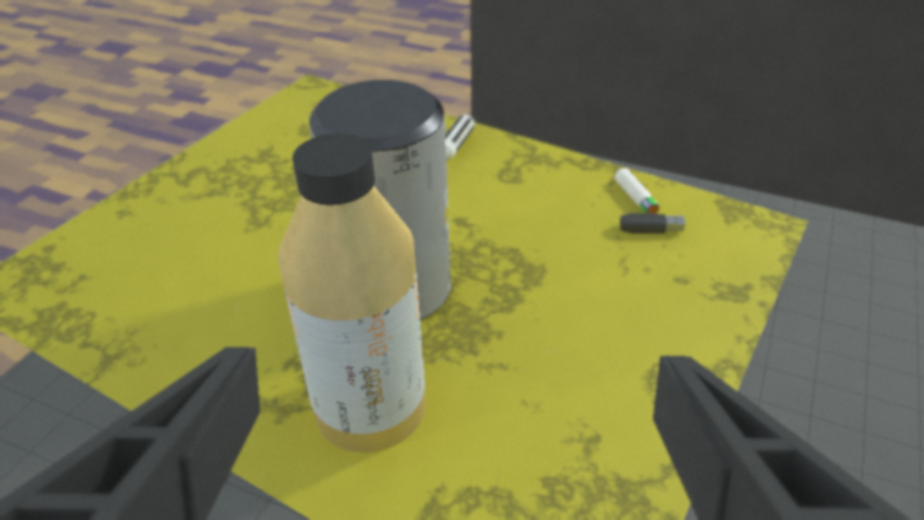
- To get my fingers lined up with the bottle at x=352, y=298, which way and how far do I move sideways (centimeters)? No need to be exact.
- 4 centimeters to the left
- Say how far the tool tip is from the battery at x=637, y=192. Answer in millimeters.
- about 399 millimeters
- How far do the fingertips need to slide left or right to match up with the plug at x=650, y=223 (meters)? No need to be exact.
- 0.12 meters to the right
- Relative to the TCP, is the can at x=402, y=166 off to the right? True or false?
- false
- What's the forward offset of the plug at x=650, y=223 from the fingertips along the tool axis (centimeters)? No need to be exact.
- about 35 centimeters
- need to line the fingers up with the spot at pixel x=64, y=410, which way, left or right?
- left
